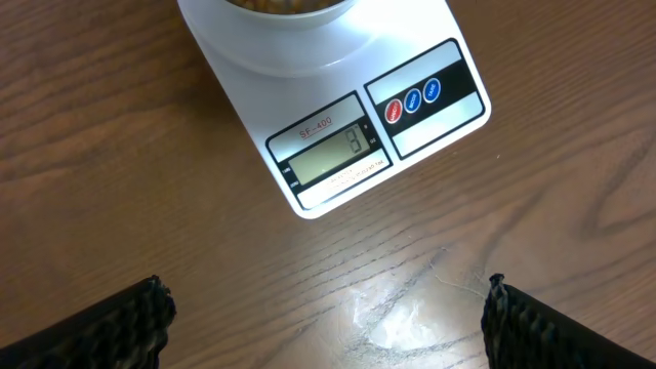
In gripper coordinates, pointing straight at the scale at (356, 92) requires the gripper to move up.
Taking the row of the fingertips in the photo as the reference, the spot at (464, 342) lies below it.
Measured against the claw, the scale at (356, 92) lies right.
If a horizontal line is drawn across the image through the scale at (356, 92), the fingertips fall below it.
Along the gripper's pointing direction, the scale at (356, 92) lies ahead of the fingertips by 14.8 cm.
